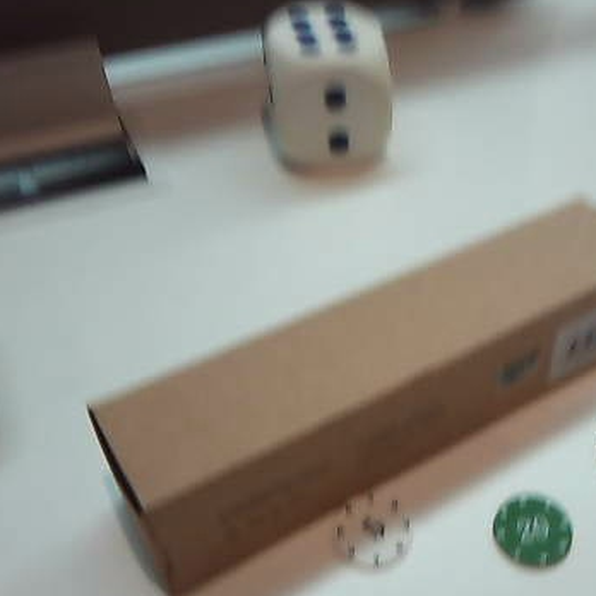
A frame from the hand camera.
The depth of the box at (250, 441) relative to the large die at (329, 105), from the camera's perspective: closer.
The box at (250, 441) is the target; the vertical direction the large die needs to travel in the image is down.
